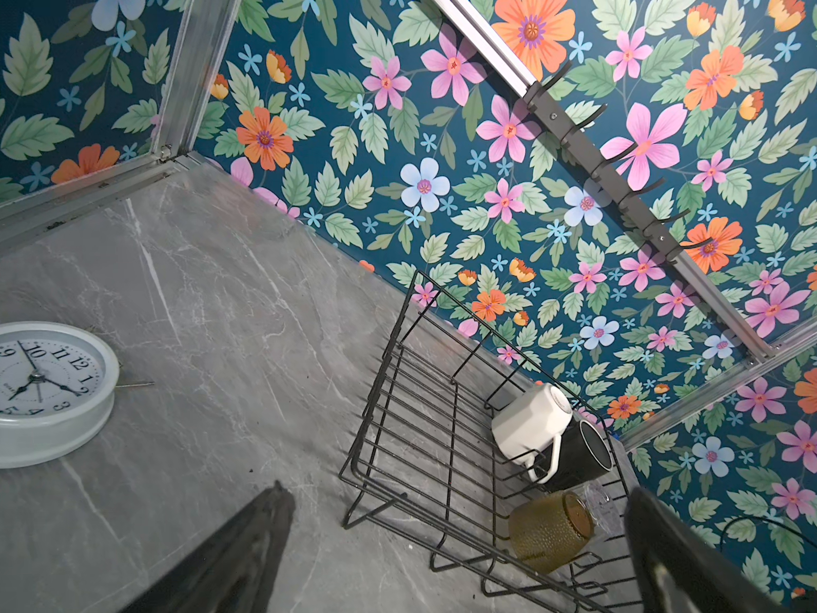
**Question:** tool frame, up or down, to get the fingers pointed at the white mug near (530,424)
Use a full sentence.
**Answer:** In the end effector's frame, pointing straight at the white mug near (530,424) requires the gripper to move down.

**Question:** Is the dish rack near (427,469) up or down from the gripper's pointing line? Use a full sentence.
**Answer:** In the tool frame, pointing straight at the dish rack near (427,469) requires the gripper to move down.

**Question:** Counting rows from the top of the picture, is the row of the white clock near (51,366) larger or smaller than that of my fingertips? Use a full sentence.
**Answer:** The row number is smaller for the white clock near (51,366).

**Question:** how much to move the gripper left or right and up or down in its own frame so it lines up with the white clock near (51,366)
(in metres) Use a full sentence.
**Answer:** The alignment correction needed for the white clock near (51,366) in the gripper's own frame is 0.287 metres to the left and 0.054 metres down.

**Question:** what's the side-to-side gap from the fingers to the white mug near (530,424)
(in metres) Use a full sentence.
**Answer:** The left-right offset of the white mug near (530,424) with respect to the end effector is 0.111 metres to the right.

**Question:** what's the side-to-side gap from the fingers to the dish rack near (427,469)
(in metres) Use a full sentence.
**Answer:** The left-right offset of the dish rack near (427,469) with respect to the end effector is 0.036 metres to the left.

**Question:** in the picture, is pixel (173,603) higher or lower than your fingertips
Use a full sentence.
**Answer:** In the picture, pixel (173,603) appears lower than the fingertips.

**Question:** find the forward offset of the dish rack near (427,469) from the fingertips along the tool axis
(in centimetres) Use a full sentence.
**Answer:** Projected onto the approach axis, the distance from the fingertips to the dish rack near (427,469) comes to 26.0 centimetres.

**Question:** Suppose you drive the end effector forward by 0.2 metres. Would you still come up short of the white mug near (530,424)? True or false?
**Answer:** True.

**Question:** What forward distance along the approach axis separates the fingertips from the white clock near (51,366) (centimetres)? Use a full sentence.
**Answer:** Along where the gripper points, the separation between its tips and the white clock near (51,366) is 14.5 centimetres.

